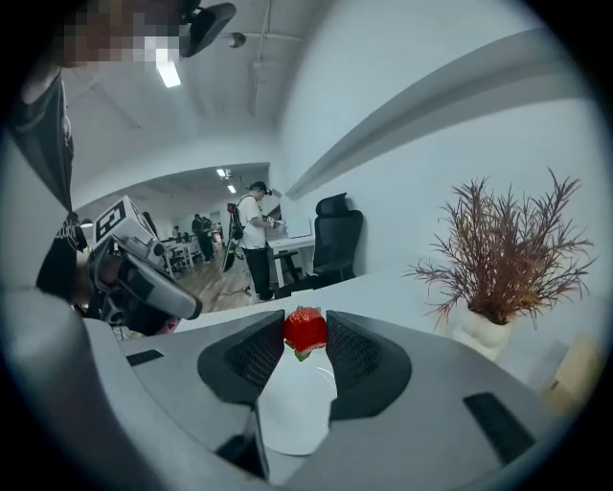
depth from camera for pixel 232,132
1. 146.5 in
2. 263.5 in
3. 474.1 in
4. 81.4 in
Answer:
4
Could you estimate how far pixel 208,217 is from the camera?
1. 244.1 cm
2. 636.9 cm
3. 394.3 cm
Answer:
3
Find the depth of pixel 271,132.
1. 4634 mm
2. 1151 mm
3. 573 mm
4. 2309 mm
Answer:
4
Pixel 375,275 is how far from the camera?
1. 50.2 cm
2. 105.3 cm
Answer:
1
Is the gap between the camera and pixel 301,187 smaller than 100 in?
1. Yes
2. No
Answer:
1
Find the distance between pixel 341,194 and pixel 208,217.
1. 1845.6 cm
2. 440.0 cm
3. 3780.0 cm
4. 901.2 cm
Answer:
2
